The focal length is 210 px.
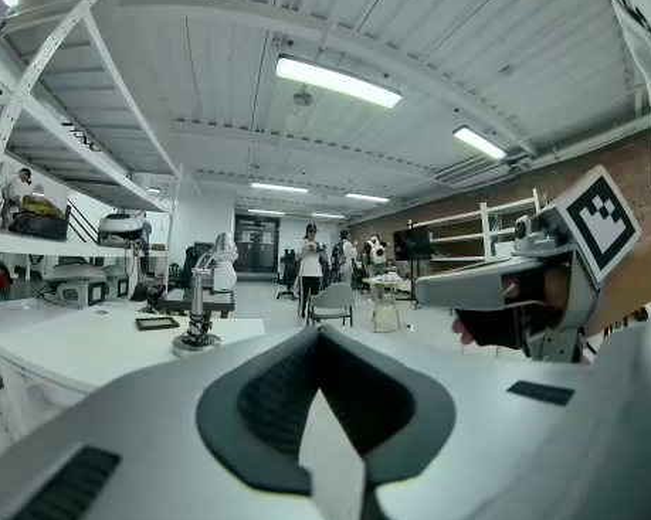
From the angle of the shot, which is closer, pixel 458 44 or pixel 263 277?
pixel 458 44

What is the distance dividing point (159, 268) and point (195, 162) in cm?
276.4

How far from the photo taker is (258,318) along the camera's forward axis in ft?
11.061

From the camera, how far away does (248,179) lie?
4497mm

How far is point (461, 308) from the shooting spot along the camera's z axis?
0.529 ft

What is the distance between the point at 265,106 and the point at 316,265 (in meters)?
2.212

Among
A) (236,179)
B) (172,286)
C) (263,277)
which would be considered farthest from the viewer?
(263,277)

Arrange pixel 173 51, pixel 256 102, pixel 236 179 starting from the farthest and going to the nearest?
pixel 236 179 → pixel 256 102 → pixel 173 51

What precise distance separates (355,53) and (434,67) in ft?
3.000

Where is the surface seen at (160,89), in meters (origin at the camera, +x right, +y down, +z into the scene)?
(-1.927, -1.891, 1.576)

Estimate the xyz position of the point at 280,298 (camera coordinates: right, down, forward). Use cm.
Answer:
(-102.5, 89.2, 489.5)

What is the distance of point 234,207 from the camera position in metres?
4.926

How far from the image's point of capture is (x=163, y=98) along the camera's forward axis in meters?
1.727

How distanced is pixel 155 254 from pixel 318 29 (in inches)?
89.22

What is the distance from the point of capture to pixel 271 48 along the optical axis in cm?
129.6

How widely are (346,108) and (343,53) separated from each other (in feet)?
2.738

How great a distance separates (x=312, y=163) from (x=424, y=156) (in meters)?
2.124

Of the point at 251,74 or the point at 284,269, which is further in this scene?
the point at 284,269

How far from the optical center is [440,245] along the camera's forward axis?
4.556 metres

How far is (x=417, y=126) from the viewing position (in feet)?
8.283

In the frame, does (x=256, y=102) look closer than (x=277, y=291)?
Yes

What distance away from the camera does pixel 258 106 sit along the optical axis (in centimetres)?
213.3

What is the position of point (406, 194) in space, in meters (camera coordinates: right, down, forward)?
(2.063, -1.590, 5.069)
